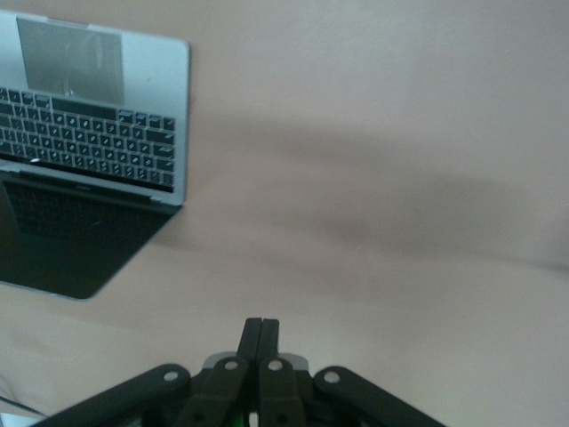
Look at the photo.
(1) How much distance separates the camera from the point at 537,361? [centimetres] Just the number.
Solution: 51.1
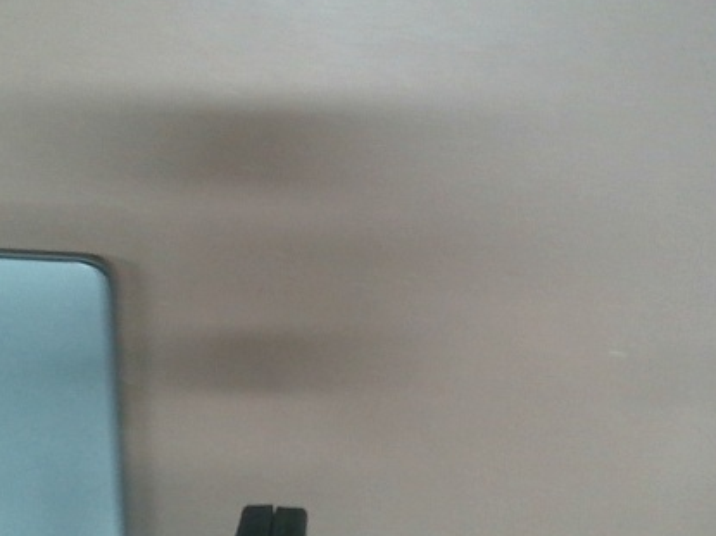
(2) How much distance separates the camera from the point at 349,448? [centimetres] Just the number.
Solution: 31.3
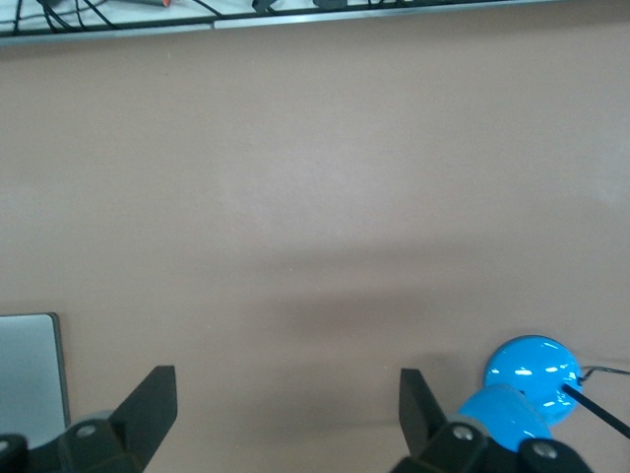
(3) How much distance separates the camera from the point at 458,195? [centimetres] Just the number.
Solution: 54.5
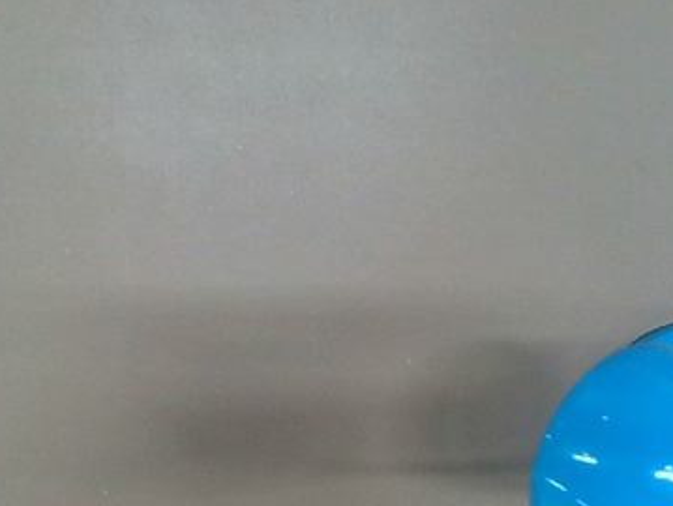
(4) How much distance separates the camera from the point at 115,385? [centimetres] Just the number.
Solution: 53.1
